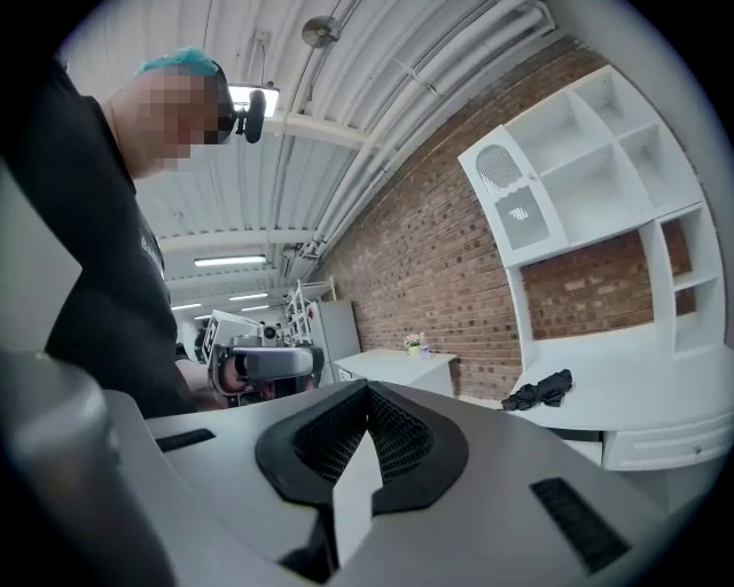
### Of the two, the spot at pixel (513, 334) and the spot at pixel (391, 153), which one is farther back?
The spot at pixel (391, 153).

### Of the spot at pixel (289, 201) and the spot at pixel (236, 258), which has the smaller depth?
The spot at pixel (289, 201).

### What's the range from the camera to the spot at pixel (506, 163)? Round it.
Around 0.6 meters.

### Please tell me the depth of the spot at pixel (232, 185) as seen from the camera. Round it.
Around 1.5 meters.

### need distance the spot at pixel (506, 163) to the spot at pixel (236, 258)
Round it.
Around 3.7 meters.

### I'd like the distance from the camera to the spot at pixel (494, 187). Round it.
Around 0.6 meters.

